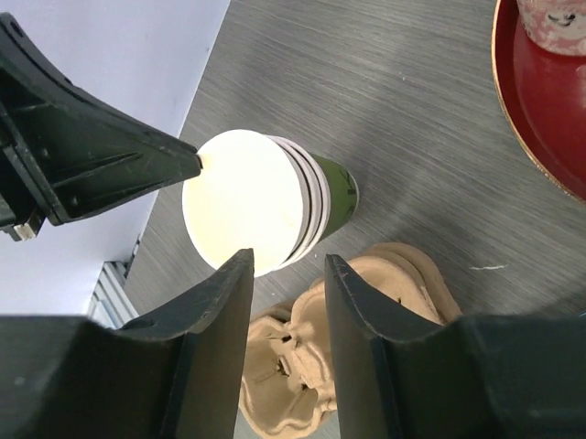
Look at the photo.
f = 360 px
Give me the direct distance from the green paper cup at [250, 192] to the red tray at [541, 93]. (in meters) 0.216
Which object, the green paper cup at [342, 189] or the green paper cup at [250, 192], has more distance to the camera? green paper cup at [342, 189]
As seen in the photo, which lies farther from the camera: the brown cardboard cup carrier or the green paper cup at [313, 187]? brown cardboard cup carrier
